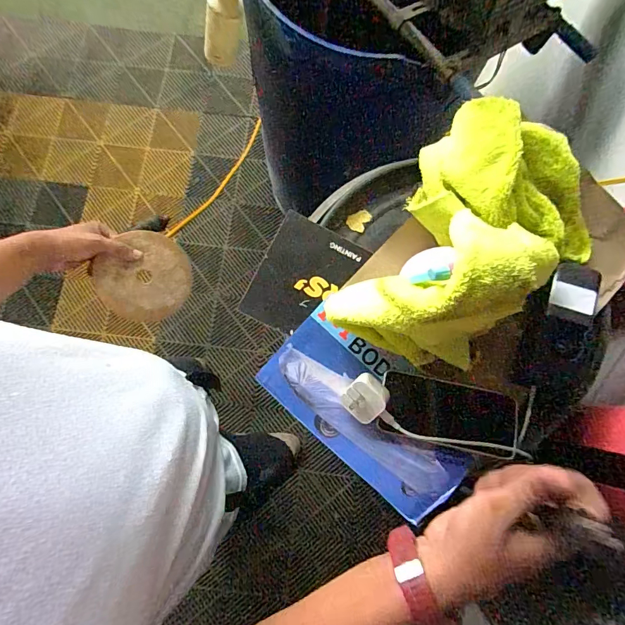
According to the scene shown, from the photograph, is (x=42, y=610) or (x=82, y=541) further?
(x=82, y=541)

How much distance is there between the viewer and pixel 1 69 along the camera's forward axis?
5.490 ft

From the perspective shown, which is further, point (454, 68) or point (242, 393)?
point (242, 393)

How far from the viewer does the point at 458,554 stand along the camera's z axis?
30.1cm

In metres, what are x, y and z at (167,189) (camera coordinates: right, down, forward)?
(-0.606, -0.514, 1.675)

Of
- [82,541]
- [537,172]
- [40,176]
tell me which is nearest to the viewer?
[82,541]

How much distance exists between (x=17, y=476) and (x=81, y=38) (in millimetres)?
2142

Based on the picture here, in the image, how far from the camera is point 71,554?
21.8 cm

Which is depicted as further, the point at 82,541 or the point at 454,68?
the point at 454,68

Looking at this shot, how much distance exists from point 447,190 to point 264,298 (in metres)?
1.150

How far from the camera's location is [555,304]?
1.556 ft

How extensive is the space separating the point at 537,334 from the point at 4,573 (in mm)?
517

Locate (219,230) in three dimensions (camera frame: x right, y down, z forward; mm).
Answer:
(-372, -329, 1611)

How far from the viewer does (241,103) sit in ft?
5.505

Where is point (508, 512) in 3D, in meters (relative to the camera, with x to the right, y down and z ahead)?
(0.144, 0.147, 0.295)

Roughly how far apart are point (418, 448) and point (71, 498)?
0.374 meters

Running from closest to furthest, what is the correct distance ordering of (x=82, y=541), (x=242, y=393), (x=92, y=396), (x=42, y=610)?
(x=42, y=610) < (x=82, y=541) < (x=92, y=396) < (x=242, y=393)

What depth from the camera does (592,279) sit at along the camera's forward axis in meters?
0.488

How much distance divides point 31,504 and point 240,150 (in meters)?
1.658

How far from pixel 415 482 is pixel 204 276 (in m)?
1.264

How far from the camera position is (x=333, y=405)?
49.9cm

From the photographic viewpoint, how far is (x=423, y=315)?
14.02 inches

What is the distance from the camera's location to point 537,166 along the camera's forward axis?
48.8cm
